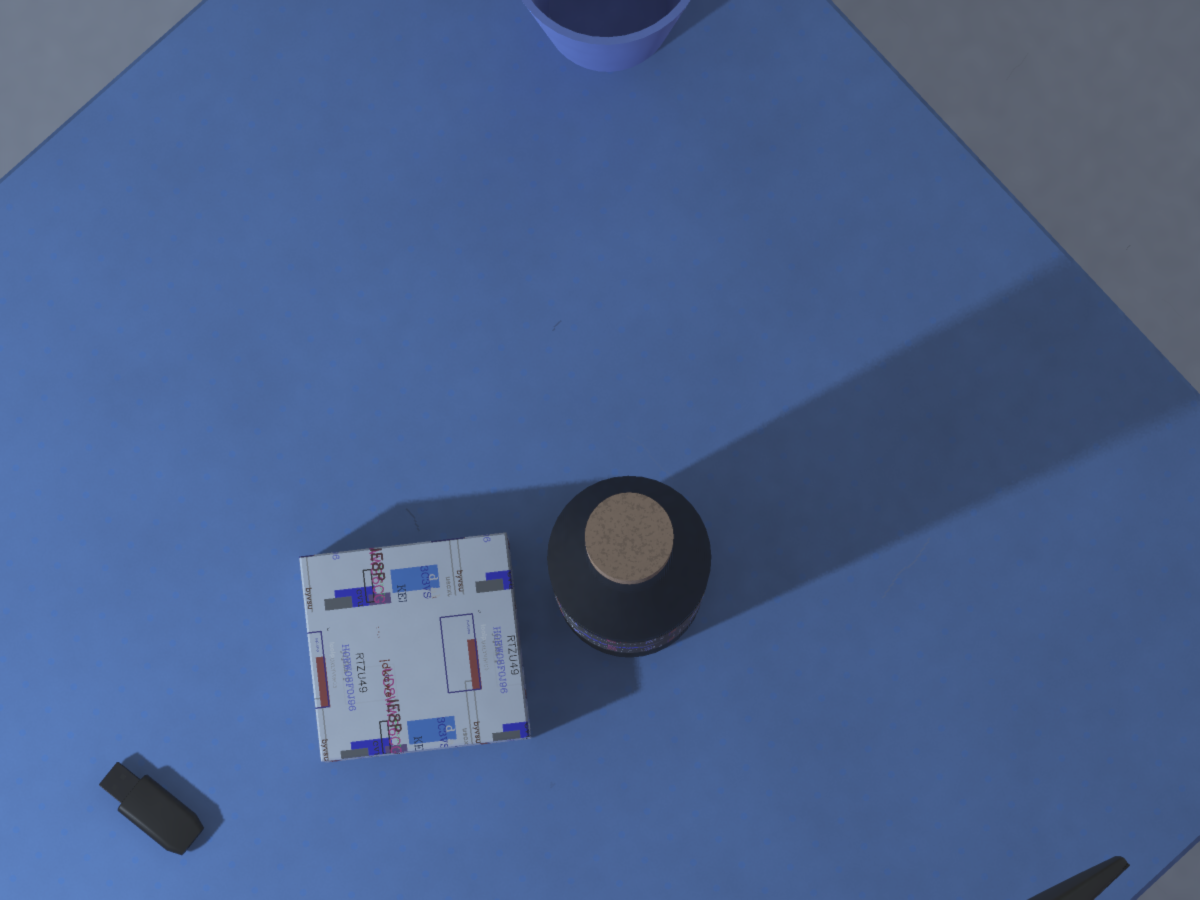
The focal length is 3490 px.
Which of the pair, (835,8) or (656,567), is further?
(835,8)

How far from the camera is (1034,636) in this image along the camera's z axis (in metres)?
1.407

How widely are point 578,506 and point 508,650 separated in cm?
13.5

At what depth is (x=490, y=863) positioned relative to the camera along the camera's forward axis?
1399mm

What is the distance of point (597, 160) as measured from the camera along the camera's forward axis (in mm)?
1429

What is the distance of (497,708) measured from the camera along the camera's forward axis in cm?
137.9

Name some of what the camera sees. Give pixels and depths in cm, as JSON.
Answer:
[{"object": "bottle", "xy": [629, 565], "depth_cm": 118.0}]

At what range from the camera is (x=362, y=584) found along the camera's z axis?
1.385m

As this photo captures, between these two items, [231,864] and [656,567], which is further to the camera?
[231,864]

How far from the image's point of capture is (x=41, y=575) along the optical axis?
55.64 inches

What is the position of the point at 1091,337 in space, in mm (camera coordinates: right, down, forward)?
(200, -46, 1420)

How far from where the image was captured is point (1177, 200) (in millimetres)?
2293

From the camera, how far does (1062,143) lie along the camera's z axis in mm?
2297

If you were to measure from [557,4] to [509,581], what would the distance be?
24.1 cm

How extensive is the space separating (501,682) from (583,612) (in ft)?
0.417

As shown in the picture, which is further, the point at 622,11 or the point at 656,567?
the point at 622,11

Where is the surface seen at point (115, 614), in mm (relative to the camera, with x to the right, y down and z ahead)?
(-196, 67, 1411)

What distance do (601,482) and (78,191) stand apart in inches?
11.42
